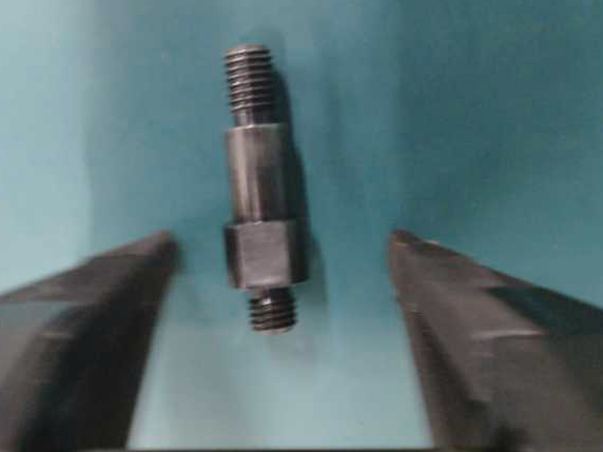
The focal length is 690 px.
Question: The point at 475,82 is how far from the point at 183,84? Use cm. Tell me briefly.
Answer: 6.9 cm or so.

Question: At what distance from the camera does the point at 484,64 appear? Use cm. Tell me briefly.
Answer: Maybe 16.2 cm.

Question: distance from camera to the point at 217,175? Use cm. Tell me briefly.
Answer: Roughly 16.7 cm.

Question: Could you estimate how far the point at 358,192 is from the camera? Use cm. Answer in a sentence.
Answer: It's about 16.8 cm away.

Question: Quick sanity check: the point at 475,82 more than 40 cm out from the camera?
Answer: nope

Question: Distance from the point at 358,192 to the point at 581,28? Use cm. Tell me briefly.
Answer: 6.4 cm or so.

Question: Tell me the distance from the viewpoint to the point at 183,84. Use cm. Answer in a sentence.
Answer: It's roughly 16.4 cm from the lens.

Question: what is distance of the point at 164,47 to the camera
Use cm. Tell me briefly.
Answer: Somewhere near 16.2 cm.

